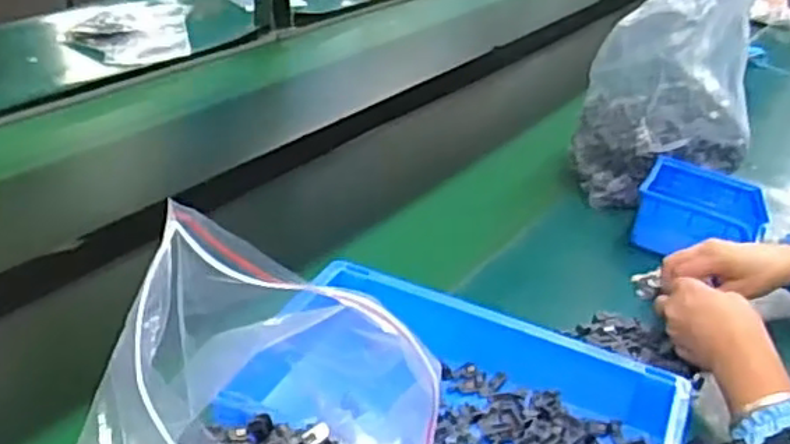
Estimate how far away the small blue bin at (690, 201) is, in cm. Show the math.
Endpoints: (635, 210), (768, 211)
Real span ≈ 15.1 cm
Apparent span = √((768 - 635)² + (211 - 210)²) = 133 px
Focal length ≈ 820 px
Distance = focal length × real span / apparent span = 820 × 15.1 / 133 = 93.1 cm
